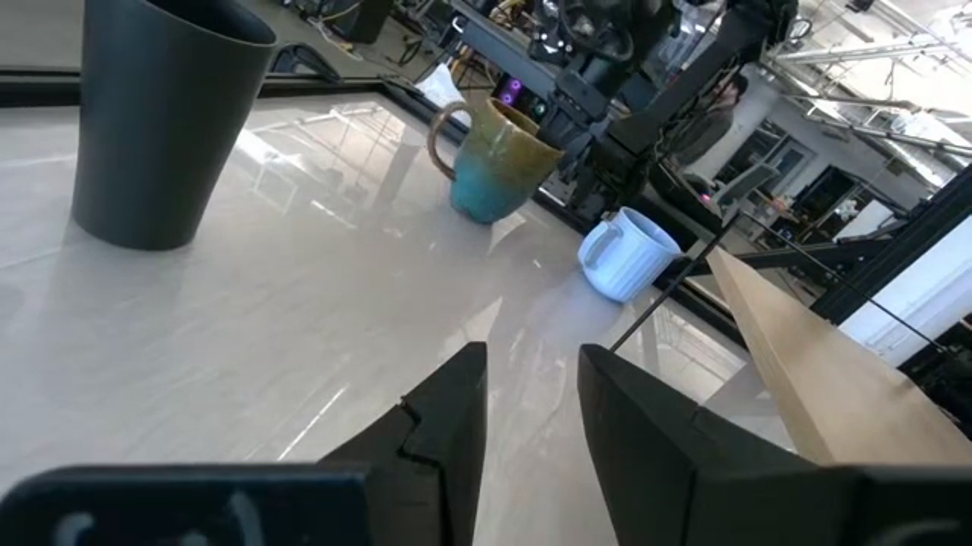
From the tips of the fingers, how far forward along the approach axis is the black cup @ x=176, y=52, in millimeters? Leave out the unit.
136

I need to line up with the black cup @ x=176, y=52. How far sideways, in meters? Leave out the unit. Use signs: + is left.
0.147

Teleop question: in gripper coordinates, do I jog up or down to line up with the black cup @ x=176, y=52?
up

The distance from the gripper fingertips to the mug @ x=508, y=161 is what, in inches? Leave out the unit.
16.5

